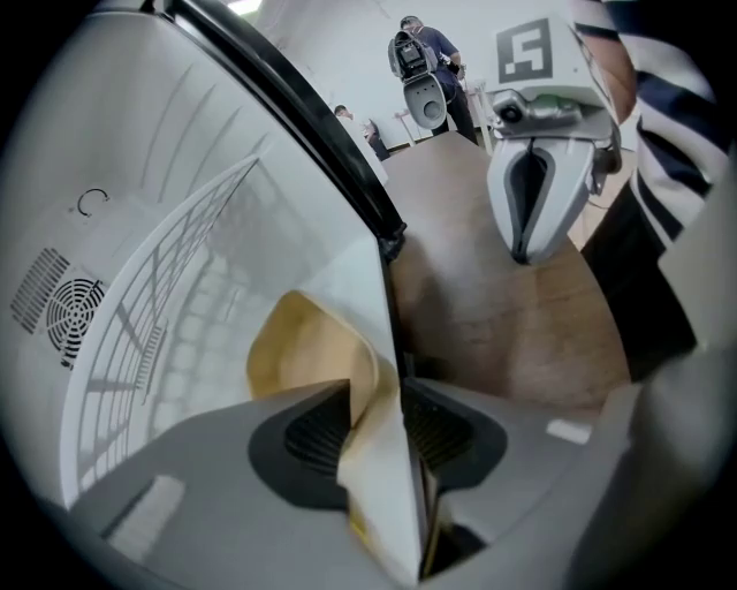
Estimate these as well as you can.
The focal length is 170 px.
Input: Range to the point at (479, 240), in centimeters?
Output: 21.1
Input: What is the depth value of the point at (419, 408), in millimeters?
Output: 80
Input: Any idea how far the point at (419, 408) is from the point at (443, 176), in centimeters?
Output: 42.3
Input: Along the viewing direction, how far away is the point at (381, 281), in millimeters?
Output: 197
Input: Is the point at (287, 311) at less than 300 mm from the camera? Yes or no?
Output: yes
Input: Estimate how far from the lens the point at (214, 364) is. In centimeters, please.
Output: 17.3
